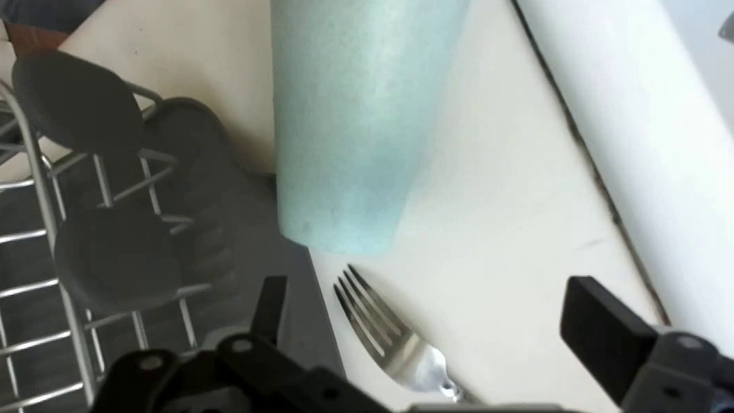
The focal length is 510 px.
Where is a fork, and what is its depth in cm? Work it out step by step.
Pixel: (398, 351)
Opposite edges: (381, 367), (415, 332)
Size in the image = sqrt((415 - 381)^2 + (367 - 332)^2) = 49 px
Physical size ≈ 2.5 cm
Depth = focal length * physical size / size in the image = 510 * 2.5 / 49 = 26.0 cm
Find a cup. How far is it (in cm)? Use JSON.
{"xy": [362, 119], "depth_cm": 19.6}
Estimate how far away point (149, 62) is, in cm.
32.7
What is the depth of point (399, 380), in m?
0.251
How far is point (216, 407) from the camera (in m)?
0.113
